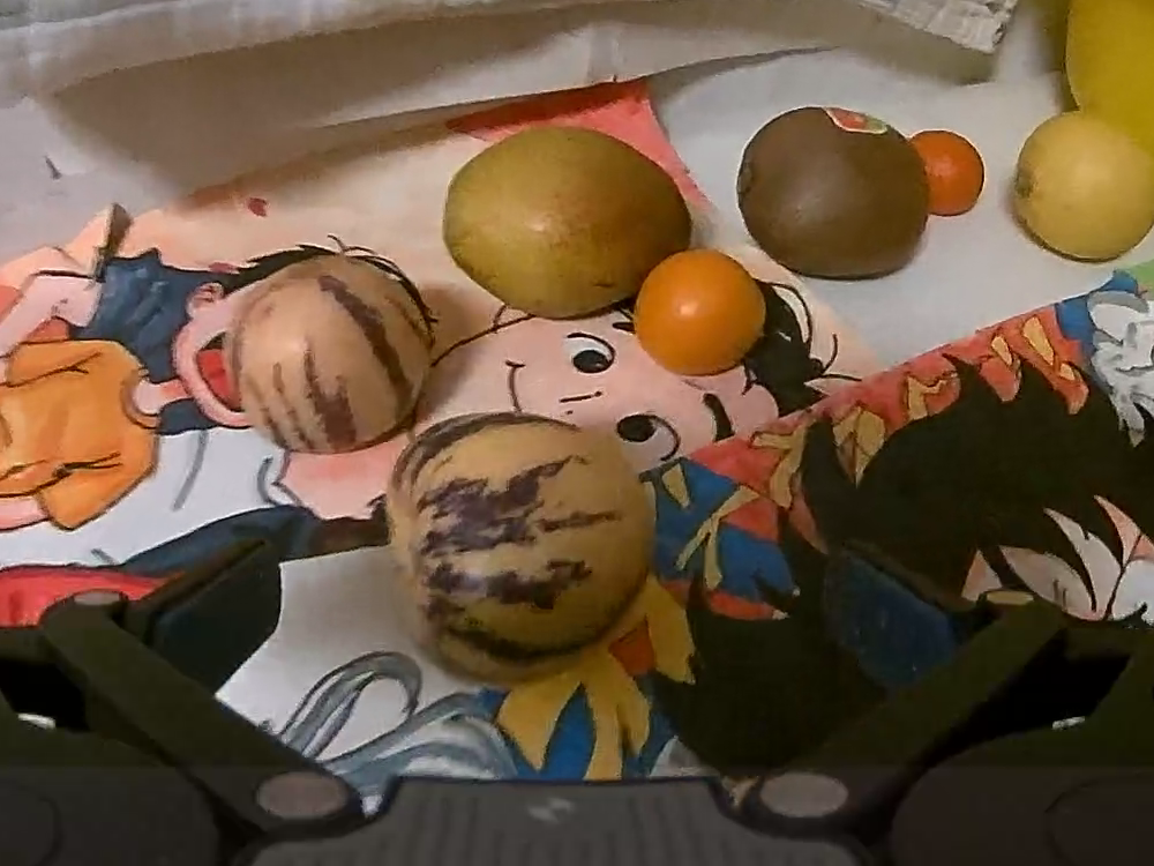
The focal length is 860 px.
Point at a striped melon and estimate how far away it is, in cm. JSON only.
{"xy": [522, 520], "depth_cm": 14.5}
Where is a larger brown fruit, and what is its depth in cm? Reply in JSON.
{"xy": [560, 218], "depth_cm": 22.7}
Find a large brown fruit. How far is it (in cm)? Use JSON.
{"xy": [830, 186], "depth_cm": 24.6}
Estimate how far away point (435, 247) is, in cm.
28.0
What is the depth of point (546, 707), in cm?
16.3
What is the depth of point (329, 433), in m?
0.201
